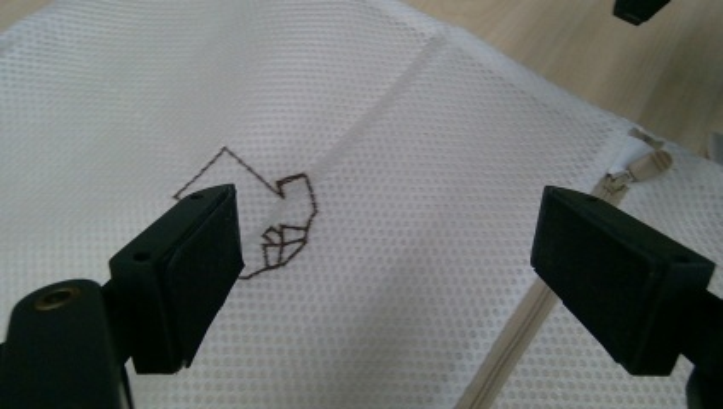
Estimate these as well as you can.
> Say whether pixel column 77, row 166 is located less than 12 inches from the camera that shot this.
yes
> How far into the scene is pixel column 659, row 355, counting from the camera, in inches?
2.8 inches
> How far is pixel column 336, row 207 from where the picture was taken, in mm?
168 millimetres
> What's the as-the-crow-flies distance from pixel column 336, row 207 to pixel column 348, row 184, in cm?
1.2 centimetres
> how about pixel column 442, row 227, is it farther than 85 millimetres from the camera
yes
